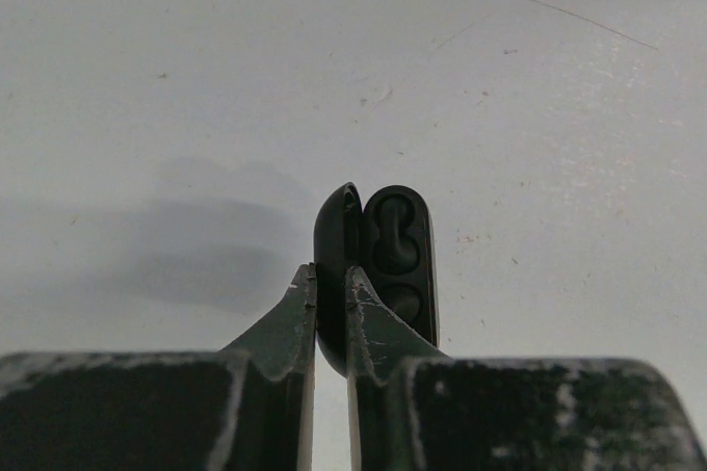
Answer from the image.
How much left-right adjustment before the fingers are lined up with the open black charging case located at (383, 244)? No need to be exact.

It's 16 mm right.

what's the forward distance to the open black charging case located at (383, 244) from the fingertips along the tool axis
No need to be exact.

10 mm forward.

